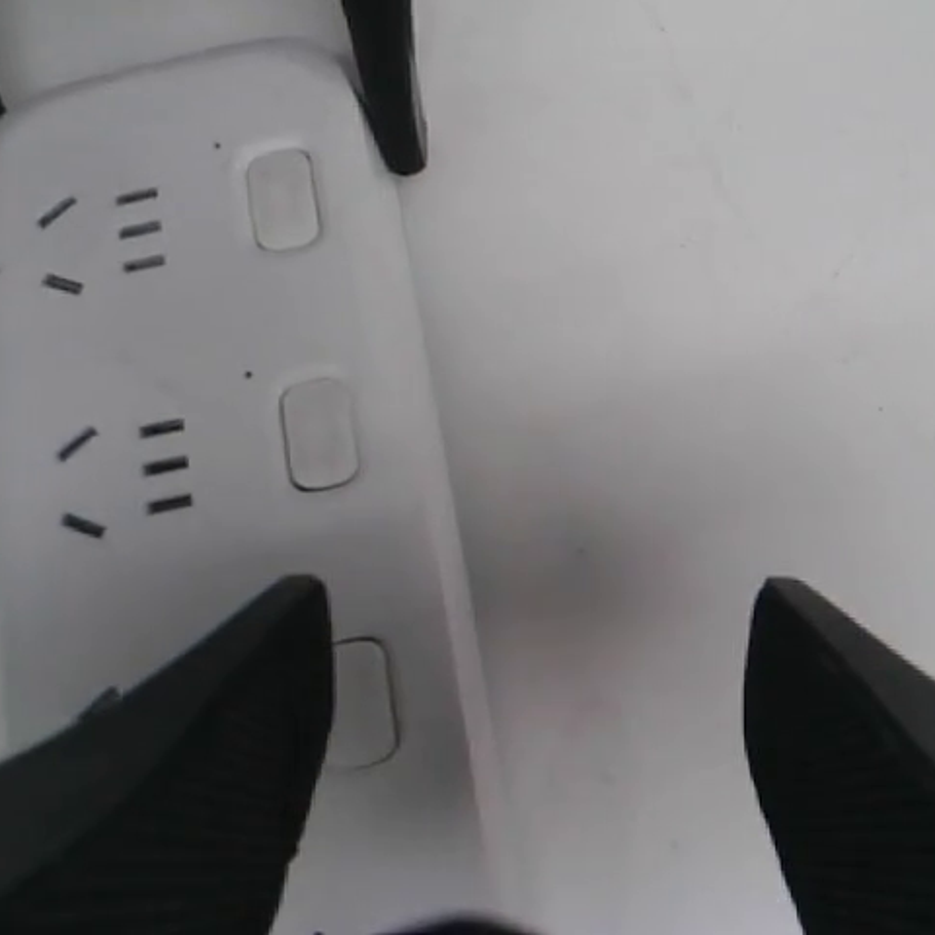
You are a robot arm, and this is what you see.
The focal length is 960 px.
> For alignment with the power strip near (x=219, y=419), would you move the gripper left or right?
Left.
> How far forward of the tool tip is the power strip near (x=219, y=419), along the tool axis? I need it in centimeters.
4.7 centimeters.
